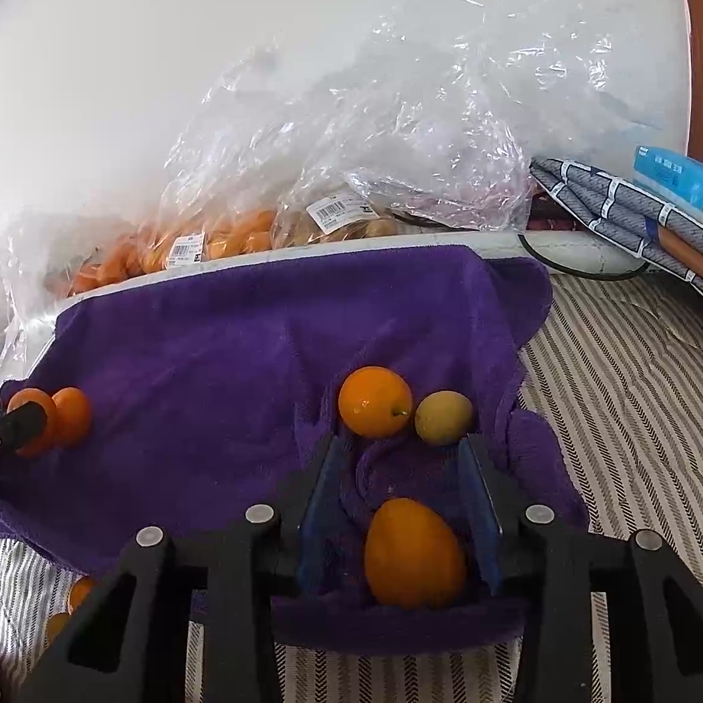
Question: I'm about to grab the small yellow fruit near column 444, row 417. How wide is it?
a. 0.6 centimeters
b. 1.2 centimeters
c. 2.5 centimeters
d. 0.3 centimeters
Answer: c.

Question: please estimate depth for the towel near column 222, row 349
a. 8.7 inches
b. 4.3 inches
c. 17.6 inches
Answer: a.

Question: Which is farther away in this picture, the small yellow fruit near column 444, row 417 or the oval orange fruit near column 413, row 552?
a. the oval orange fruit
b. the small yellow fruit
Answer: b.

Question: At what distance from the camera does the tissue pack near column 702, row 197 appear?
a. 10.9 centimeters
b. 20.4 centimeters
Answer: b.

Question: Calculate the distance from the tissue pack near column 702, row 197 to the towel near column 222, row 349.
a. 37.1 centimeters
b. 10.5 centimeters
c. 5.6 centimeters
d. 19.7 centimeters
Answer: a.

